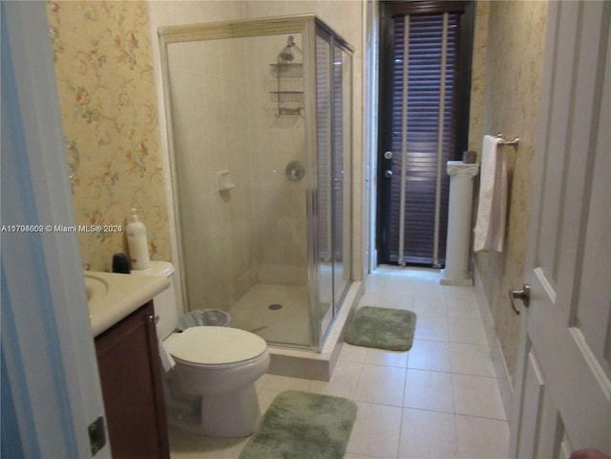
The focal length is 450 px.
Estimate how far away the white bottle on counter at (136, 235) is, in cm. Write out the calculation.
Opposite edges: (132, 207), (141, 269)
True size ≈ 27.2 cm
Size in pixels = sqrt((141 - 132)^2 + (269 - 207)^2) = 63 px
Distance = focal length * true size / size in pixels = 450 * 27.2 / 63 = 194.3 cm
